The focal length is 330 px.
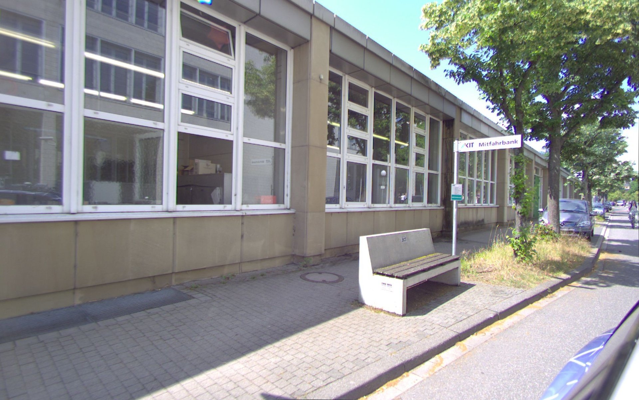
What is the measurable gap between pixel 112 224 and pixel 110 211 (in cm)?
21

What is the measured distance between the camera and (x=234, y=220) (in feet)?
18.1

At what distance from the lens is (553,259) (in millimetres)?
7185

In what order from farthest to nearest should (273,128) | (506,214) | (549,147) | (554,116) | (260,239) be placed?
(506,214) > (549,147) > (554,116) > (273,128) > (260,239)

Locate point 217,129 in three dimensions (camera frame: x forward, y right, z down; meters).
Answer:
(5.51, -1.64, -1.07)

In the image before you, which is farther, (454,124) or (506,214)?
(506,214)

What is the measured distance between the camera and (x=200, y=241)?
5115 millimetres

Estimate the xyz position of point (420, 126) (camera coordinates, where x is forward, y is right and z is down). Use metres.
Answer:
(10.96, 3.49, -2.21)

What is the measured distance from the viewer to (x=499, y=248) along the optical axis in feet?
27.3

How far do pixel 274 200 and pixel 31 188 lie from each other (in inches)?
144

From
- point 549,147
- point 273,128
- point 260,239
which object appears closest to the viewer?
point 260,239

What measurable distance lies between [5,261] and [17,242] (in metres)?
0.21

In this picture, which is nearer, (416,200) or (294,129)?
(294,129)

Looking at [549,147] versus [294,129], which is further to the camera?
[549,147]

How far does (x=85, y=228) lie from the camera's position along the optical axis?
398cm

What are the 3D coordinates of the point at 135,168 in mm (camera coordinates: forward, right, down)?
(5461, -2964, -436)

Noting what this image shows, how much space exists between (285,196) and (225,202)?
1176 mm

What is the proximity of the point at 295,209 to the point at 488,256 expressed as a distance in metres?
4.59

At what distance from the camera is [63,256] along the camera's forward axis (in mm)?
3840

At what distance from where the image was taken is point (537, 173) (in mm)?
26646

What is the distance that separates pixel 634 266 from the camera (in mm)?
7853

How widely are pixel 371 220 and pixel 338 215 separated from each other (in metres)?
1.43

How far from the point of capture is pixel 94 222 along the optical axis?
406 cm
